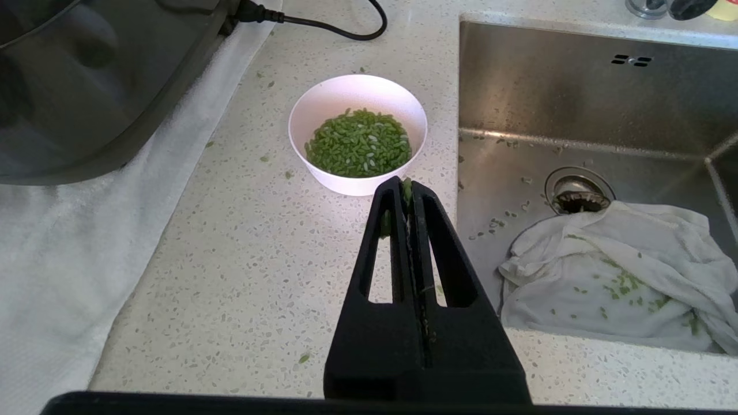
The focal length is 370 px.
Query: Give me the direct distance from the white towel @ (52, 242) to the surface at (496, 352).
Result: 0.397 m
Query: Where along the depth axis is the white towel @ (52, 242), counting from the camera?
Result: 0.324 m
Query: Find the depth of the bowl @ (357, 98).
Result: 0.381 m
